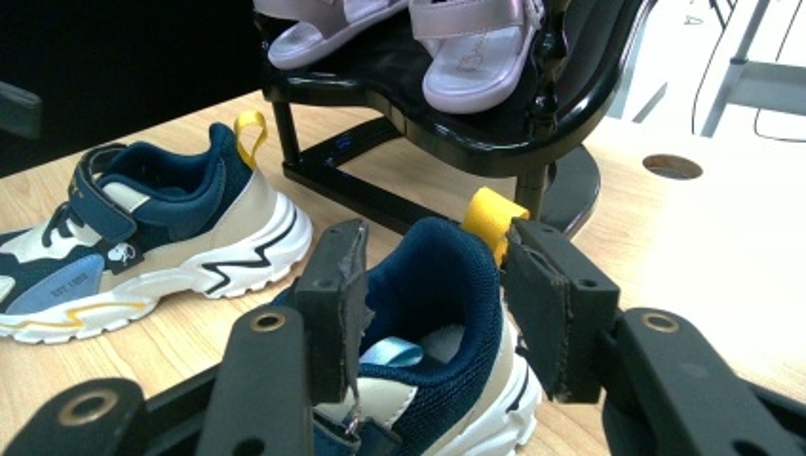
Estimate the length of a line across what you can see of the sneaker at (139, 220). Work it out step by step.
Actual span ≈ 10.7 cm
Opposite edges: (118, 144), (161, 298)
Apparent span = sqrt((161 - 118)^2 + (298 - 144)^2) = 160 px
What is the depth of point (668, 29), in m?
1.643
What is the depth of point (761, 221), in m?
0.316
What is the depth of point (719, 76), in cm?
139.0
